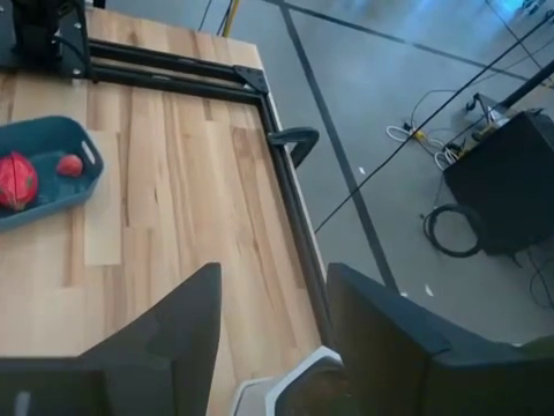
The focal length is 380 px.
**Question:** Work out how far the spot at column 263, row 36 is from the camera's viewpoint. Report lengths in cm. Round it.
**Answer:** 242 centimetres

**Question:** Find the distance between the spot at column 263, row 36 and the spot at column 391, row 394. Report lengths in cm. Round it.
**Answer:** 261 centimetres

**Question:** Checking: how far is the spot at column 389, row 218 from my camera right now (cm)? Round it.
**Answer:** 204 centimetres

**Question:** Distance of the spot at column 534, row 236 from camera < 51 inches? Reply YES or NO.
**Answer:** NO

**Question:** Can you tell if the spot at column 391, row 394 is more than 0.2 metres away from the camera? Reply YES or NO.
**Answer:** NO

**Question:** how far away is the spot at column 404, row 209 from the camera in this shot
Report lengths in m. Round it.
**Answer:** 2.13 metres

